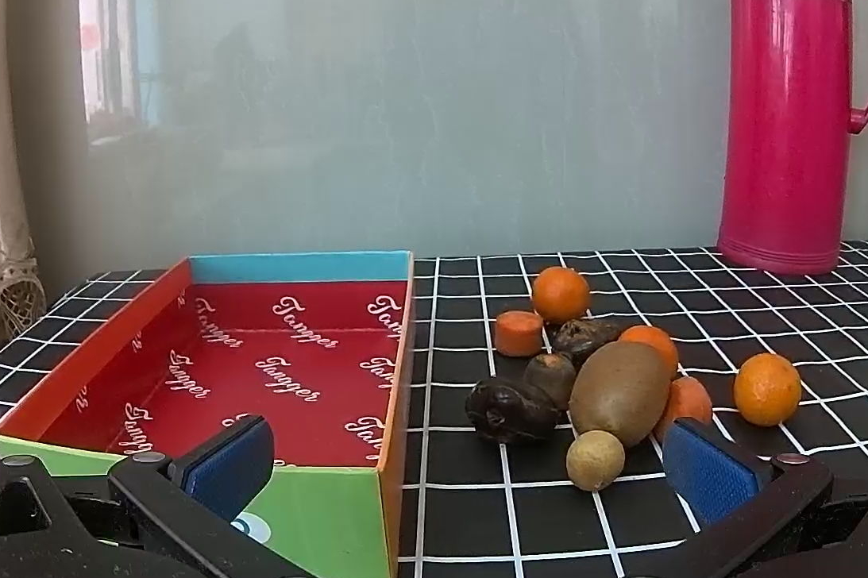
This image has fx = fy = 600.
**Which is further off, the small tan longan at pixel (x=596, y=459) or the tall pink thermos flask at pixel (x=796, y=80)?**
the tall pink thermos flask

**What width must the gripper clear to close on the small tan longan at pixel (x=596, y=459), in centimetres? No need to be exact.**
3 centimetres

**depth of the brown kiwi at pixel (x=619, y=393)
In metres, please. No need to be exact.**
0.26 metres

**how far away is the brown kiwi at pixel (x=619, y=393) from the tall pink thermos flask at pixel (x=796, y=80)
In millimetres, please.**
380 millimetres

